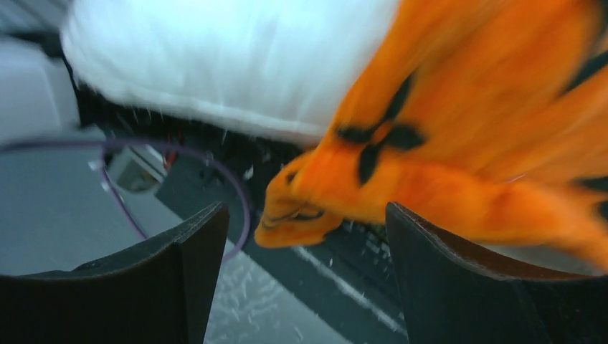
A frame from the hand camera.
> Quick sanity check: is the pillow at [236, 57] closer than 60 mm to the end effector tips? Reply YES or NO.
NO
